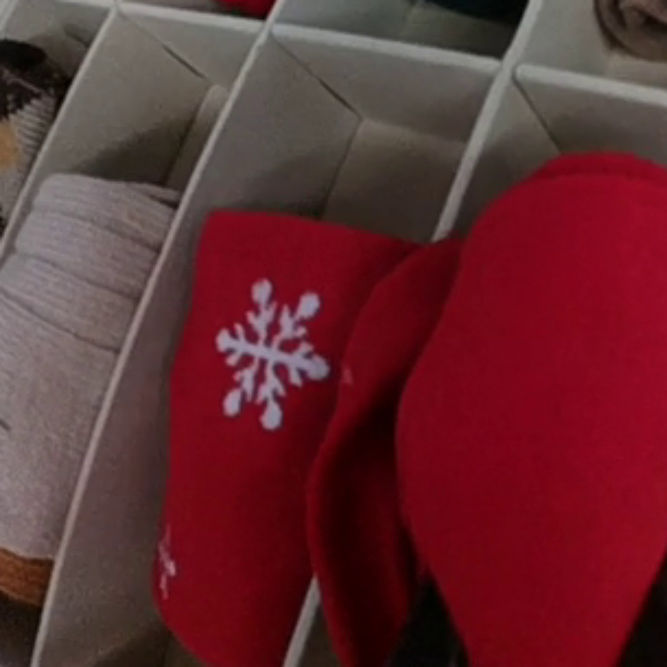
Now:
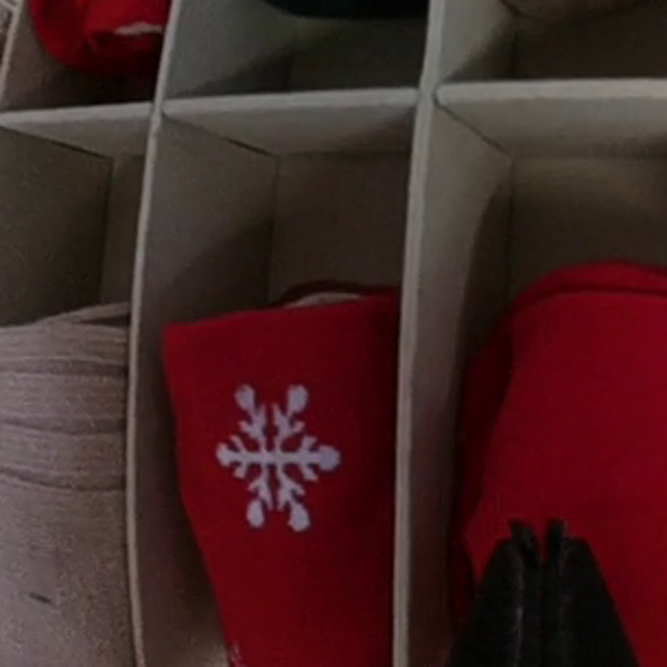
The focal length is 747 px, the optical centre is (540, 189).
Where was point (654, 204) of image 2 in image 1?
out of view
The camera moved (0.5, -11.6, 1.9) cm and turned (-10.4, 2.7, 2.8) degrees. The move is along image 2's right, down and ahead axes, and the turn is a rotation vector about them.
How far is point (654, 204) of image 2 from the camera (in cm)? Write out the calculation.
Match in image 1: out of view, so can't triangulate
Estimated depth ~ 15.2 cm
